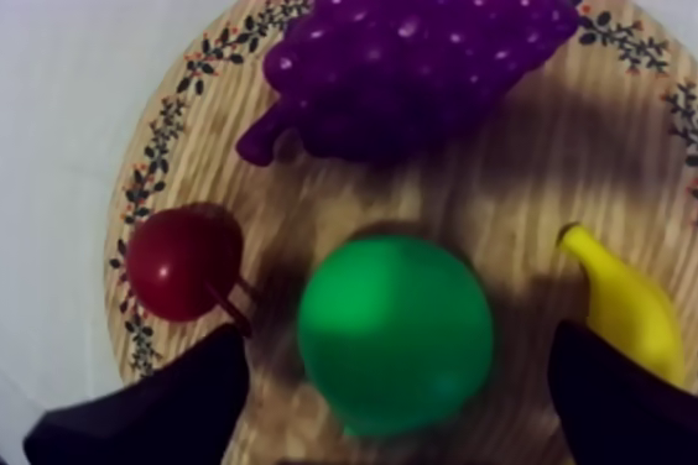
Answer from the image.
Width across the pear, please. approx. 2.4 inches
What distance is the pear from the camera at? approx. 5.3 inches
